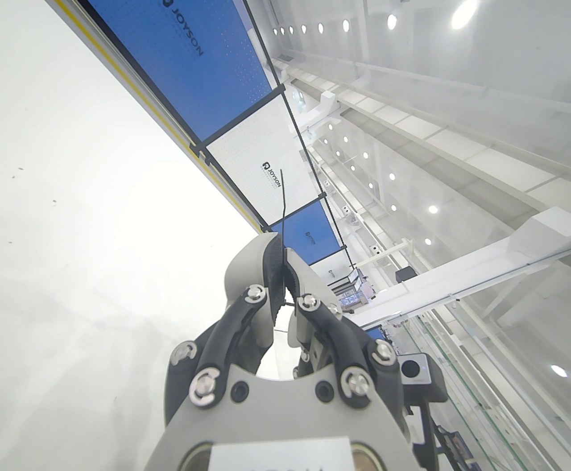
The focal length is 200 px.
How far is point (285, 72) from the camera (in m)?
8.699
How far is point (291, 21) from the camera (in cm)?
725.0
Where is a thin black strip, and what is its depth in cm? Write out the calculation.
Pixel: (276, 92)
Edge pixels: (198, 149), (284, 85)
Apparent span = √((284 - 198)² + (149 - 85)²) = 107 px
Real span ≈ 99.3 cm
Distance from the camera = focal length × real span / apparent span = 200 × 99.3 / 107 = 185.6 cm
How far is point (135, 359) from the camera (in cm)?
16.0
